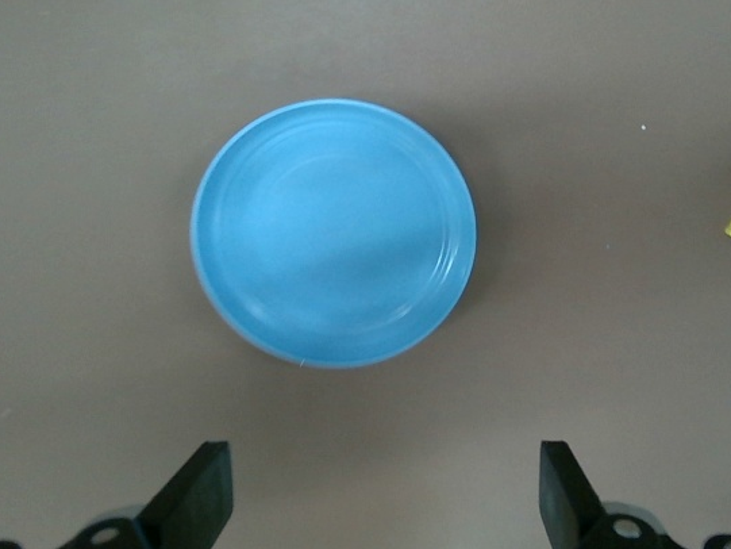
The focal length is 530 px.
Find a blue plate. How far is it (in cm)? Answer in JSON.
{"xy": [333, 221], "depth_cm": 37.9}
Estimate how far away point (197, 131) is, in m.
0.36
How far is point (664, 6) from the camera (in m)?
0.36
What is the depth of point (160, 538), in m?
0.11
